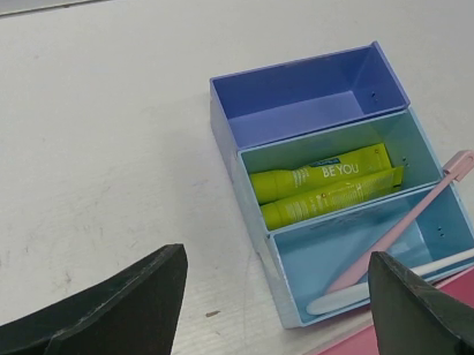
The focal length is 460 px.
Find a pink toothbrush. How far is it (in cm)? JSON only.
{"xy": [463, 160], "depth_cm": 37.7}
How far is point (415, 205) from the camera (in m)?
0.387
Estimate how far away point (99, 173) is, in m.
0.416
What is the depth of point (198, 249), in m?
0.408
